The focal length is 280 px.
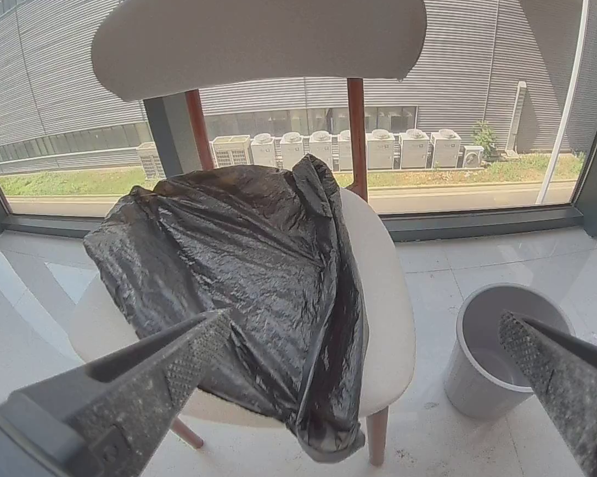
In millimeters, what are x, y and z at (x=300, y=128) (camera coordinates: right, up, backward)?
(-1, 335, -836)

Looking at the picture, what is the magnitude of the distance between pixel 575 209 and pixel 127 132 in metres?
1.751

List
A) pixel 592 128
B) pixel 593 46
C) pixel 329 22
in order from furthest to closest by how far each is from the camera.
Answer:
1. pixel 592 128
2. pixel 593 46
3. pixel 329 22

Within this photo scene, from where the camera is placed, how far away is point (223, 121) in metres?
0.849

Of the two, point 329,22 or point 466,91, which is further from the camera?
point 466,91

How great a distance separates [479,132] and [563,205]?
0.570 metres

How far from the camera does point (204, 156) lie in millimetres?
551

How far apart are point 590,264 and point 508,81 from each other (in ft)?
2.347

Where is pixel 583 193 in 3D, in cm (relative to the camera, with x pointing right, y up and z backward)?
(112.0, 12.4, -77.6)

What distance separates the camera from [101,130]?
0.897 m

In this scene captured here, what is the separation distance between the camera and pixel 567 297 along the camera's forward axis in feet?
2.086

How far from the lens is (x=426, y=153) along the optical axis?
827mm

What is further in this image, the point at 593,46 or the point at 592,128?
the point at 592,128

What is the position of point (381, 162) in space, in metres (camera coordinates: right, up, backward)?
(0.267, 0.244, -0.871)

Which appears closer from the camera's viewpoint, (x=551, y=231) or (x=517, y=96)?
(x=517, y=96)

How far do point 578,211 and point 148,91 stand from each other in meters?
1.425

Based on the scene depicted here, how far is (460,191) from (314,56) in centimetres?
81.5

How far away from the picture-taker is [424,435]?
51.5 centimetres

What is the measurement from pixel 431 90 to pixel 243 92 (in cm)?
56.5

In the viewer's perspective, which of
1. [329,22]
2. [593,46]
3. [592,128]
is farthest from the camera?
[592,128]

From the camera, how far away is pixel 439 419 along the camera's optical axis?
531 mm

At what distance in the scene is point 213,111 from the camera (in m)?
0.831

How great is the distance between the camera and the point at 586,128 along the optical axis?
2.128 feet
